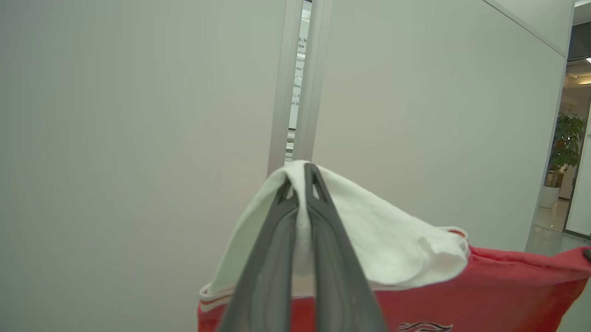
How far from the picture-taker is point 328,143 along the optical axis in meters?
0.454

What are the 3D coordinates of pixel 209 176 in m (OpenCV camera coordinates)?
(-0.141, 0.030, 0.373)

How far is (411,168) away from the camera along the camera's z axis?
529 millimetres

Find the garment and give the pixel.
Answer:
(485, 286)

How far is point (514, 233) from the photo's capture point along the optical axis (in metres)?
0.740

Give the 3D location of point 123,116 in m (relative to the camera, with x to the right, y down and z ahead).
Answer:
(-0.250, -0.062, 0.322)

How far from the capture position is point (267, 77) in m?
0.395

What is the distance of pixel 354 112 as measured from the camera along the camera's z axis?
0.468 m

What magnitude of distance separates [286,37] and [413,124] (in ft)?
1.122

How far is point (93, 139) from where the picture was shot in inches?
12.26

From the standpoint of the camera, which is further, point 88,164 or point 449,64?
point 449,64

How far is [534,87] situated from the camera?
2.291 ft

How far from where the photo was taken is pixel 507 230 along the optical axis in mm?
718

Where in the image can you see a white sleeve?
(369,230)

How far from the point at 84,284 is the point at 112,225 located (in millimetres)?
102

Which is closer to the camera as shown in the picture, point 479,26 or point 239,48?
point 239,48

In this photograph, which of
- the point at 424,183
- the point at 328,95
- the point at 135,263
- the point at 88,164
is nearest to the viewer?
the point at 88,164

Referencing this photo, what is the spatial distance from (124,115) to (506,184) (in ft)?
3.272

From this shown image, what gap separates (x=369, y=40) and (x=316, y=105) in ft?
0.591
